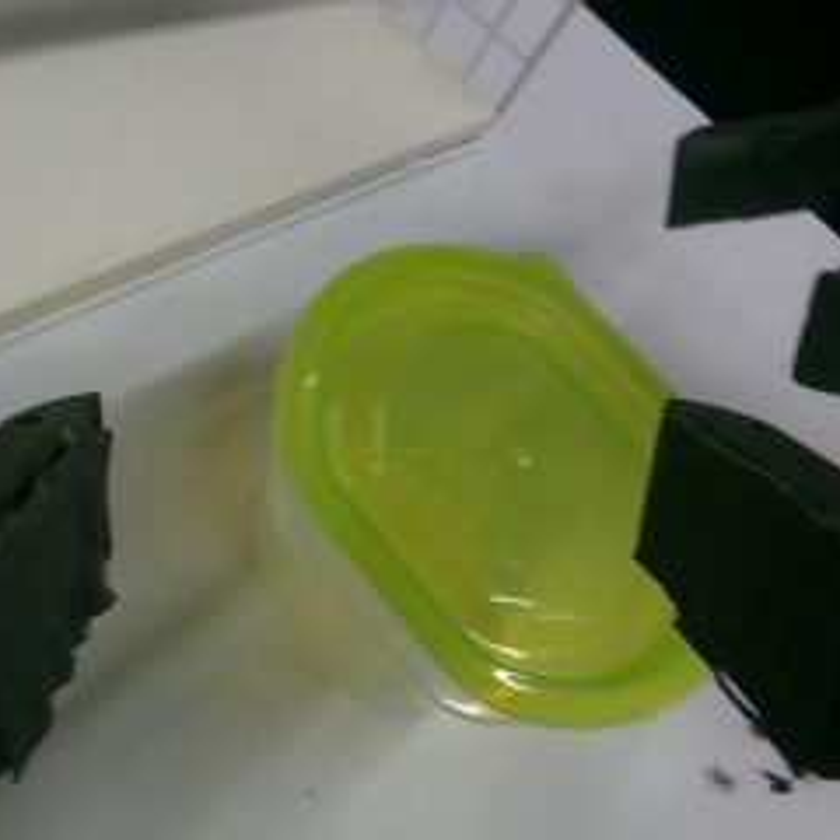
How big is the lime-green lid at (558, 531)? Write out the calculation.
Physical span ~ 10.1 cm
Opposite edges: (344, 276), (688, 687)
Span in pixels = sqrt((688 - 344)**2 + (687 - 276)**2) = 536 px
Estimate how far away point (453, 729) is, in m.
0.18
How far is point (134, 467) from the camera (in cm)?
18.5
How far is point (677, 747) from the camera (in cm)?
20.4
